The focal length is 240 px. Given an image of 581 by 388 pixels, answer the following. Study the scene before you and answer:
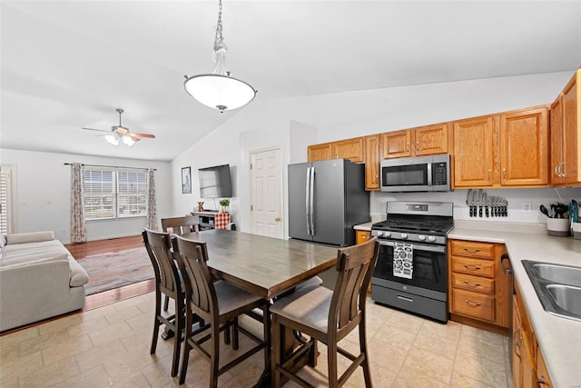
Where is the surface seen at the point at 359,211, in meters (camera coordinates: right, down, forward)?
(0.93, 0.23, 3.25)

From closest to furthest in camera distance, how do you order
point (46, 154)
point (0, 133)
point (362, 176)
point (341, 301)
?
point (341, 301) → point (362, 176) → point (0, 133) → point (46, 154)

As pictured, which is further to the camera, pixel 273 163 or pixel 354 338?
pixel 273 163

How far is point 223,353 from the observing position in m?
2.06

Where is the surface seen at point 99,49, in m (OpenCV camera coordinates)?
(-2.39, -1.81, 3.00)

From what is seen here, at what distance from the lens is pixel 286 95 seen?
13.8 feet

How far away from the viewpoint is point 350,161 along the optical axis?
3271 mm

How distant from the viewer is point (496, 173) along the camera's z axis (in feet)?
7.96

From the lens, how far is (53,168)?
6.19 m

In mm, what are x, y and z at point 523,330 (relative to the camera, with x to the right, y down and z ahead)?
(1108, 648, 1142)

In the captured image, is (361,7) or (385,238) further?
(385,238)

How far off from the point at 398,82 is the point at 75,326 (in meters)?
4.57

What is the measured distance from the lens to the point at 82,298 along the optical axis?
2812mm

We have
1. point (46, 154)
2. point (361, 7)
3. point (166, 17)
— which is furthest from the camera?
point (46, 154)

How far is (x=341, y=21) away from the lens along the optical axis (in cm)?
193

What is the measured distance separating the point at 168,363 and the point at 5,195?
6830 millimetres

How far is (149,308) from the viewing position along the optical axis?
2832 mm

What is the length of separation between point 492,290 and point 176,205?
8130mm

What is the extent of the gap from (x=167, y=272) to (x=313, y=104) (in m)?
3.31

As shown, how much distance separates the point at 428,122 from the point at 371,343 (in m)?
2.63

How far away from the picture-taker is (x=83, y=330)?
240 cm

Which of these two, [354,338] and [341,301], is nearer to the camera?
[341,301]

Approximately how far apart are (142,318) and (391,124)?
387 cm
